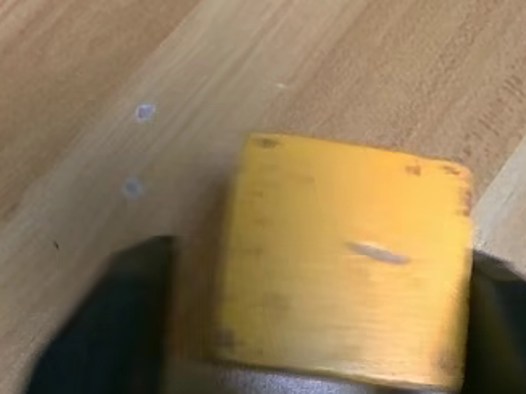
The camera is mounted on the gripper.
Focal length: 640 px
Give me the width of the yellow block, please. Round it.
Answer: approx. 4 centimeters
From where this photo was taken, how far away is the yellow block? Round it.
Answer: approx. 10 centimeters
